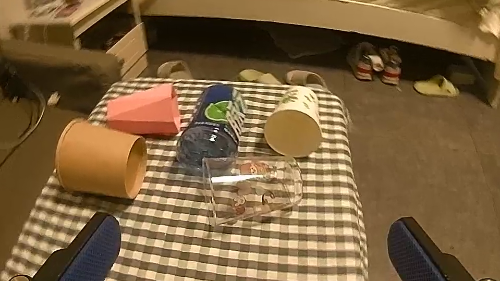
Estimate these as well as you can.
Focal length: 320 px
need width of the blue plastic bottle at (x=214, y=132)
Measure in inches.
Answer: 2.4 in wide.
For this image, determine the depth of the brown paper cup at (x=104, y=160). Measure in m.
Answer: That's 0.314 m.
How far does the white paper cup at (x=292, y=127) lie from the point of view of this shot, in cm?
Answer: That's 38.8 cm.
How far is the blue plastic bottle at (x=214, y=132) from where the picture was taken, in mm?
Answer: Looks like 359 mm.
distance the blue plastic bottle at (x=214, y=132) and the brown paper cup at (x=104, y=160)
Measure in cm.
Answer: approx 12.7 cm
